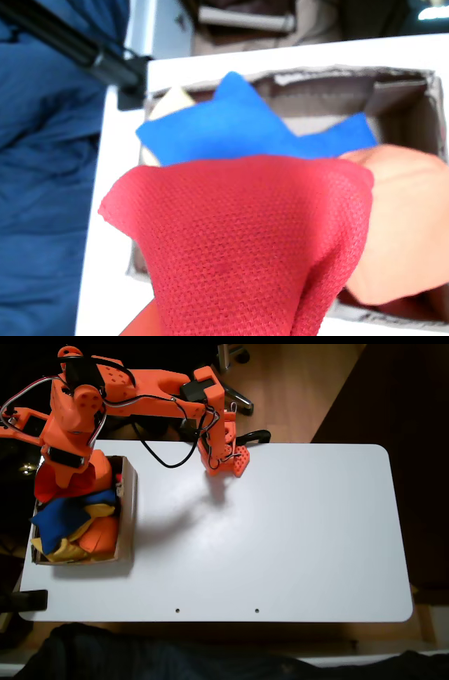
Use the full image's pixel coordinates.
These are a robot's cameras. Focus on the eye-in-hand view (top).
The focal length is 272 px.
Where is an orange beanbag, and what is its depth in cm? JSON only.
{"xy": [413, 227], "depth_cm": 12.0}
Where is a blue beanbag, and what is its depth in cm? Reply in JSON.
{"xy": [240, 121], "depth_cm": 16.1}
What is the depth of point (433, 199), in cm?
12.0
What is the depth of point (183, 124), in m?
0.164
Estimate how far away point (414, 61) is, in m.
0.228
